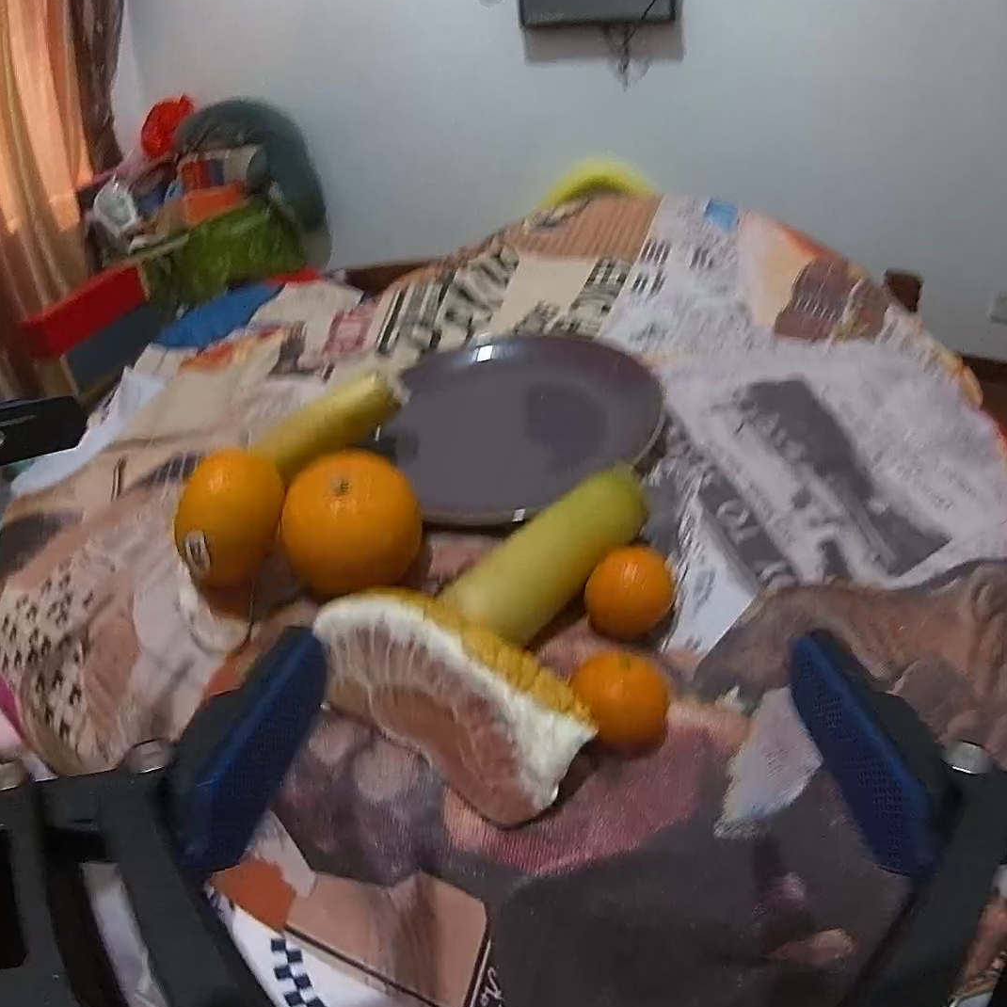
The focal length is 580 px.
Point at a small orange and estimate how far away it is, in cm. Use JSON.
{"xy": [631, 591], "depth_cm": 21.8}
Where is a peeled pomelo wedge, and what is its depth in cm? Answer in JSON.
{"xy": [501, 727], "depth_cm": 16.2}
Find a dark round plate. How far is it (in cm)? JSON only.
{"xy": [501, 425], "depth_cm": 36.2}
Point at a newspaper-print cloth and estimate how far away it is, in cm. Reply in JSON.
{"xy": [699, 892], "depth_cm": 13.7}
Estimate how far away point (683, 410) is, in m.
0.360
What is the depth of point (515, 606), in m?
0.208
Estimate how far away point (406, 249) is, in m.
1.685
